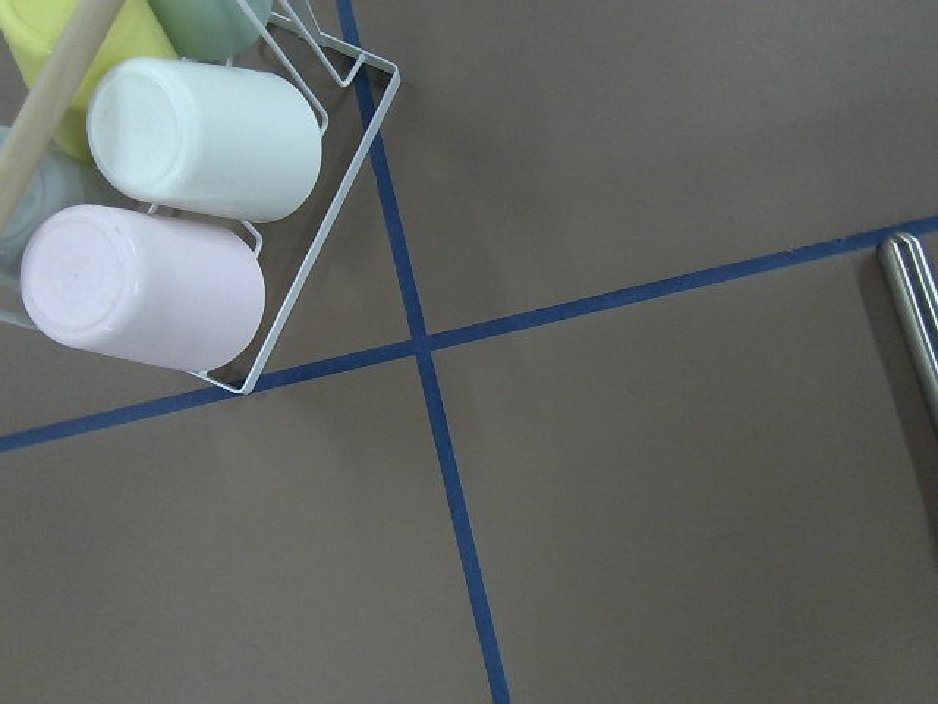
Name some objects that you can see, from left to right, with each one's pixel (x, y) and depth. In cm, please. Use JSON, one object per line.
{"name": "metal rod", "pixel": [15, 319], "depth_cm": 28.9}
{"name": "yellow cup", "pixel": [31, 28], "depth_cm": 27.6}
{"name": "wooden stick", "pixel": [60, 78], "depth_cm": 26.5}
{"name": "white plastic cup", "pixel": [166, 292], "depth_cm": 27.8}
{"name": "white plastic cup", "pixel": [235, 143], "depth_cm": 29.1}

